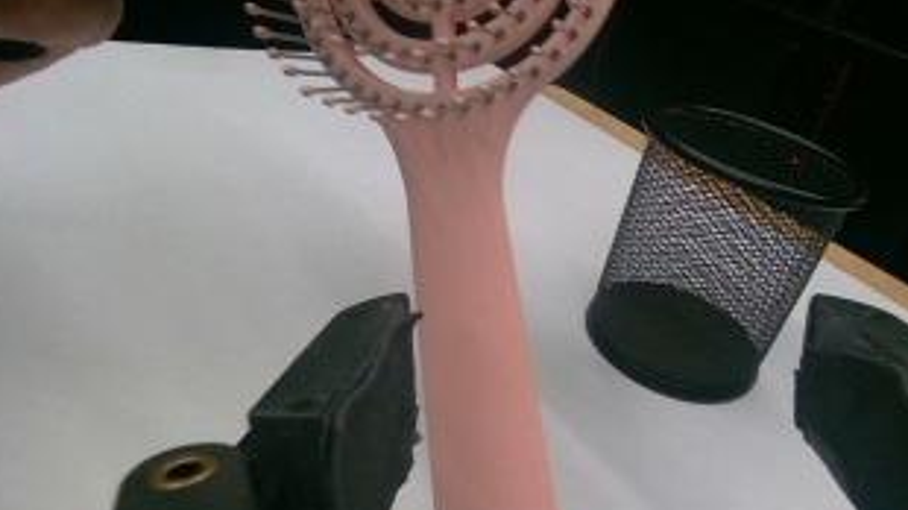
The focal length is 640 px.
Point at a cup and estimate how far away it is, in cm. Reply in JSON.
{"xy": [745, 194], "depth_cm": 21.8}
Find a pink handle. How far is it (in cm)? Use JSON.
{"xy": [496, 505], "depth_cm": 13.8}
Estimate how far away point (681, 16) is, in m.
1.49
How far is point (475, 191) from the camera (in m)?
0.13
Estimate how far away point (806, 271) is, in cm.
24.7
